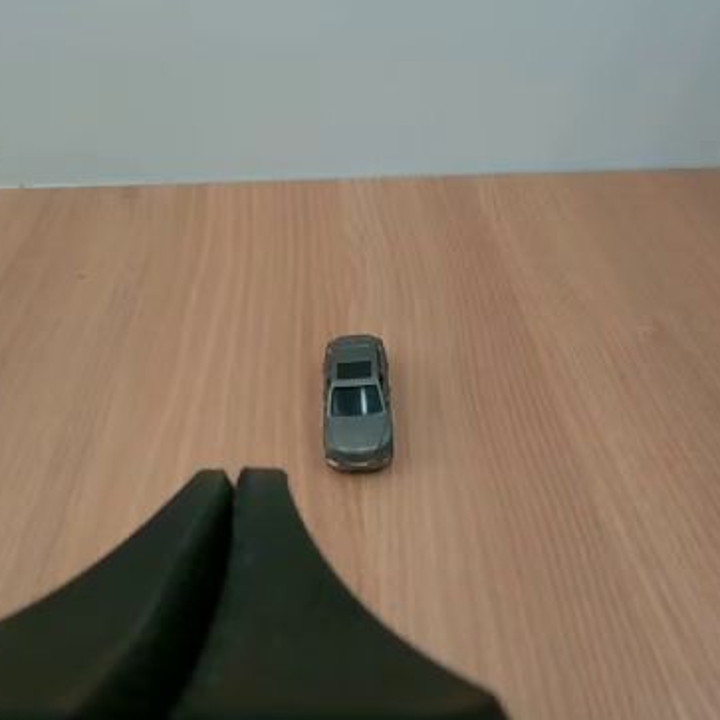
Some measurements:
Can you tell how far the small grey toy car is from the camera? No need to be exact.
From the viewpoint of this photo, the small grey toy car is 12 inches away.

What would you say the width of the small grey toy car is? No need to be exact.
To fit around the small grey toy car, the fingers should spread 1 inch.

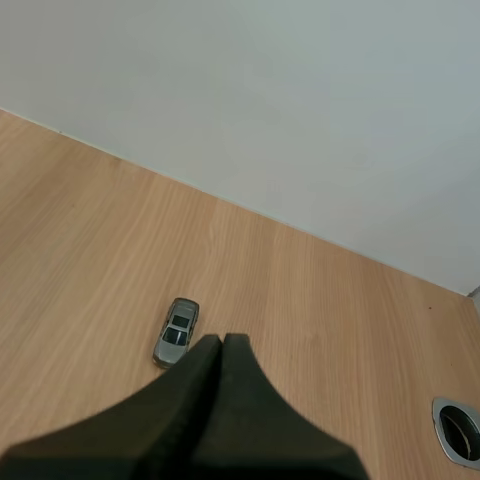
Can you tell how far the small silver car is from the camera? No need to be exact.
From the viewpoint of this photo, the small silver car is 13 inches away.

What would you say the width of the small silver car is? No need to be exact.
To fit around the small silver car, the fingers should spread 1 inch.

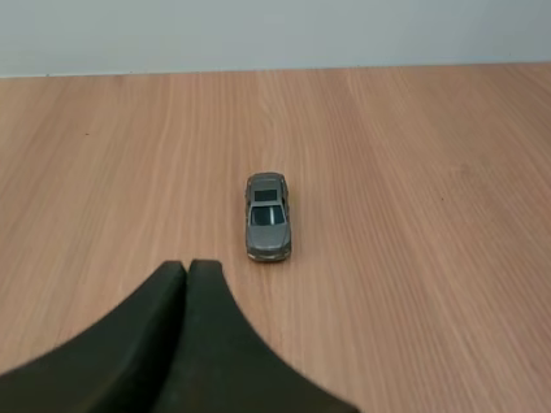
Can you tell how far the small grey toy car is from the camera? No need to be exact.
From the viewpoint of this photo, the small grey toy car is 12 inches away.

